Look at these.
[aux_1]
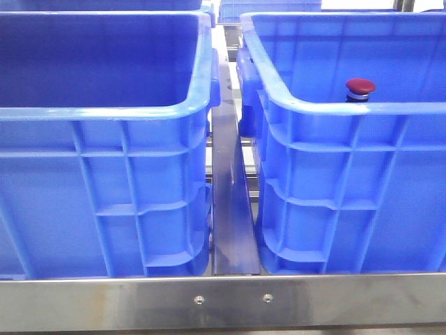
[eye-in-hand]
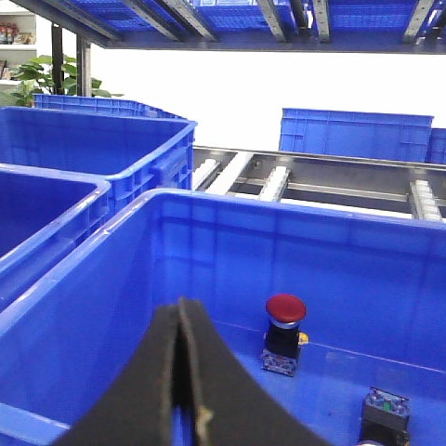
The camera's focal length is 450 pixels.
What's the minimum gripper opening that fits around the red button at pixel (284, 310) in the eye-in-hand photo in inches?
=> 1.4
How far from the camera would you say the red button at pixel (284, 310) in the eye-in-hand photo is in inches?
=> 16.5
